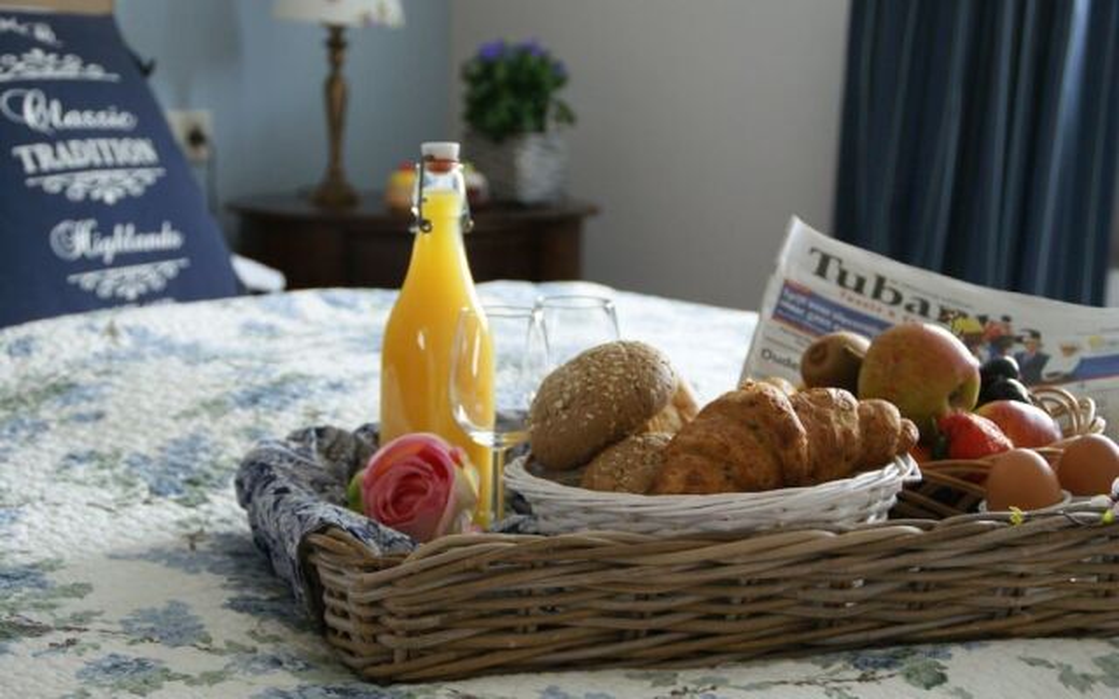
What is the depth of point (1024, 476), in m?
0.907
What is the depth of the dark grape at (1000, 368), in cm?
109.9
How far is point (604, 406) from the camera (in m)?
0.933
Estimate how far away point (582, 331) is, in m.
1.077
